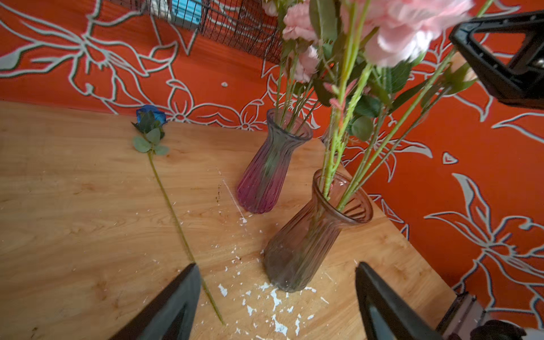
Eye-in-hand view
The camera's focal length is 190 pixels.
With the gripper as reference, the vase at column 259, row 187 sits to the left.
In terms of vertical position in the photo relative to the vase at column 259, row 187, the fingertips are further down.
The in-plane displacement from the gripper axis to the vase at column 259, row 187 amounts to 3.4 centimetres left and 14.6 centimetres down.
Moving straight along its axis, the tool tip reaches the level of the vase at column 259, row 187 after 29.6 centimetres.
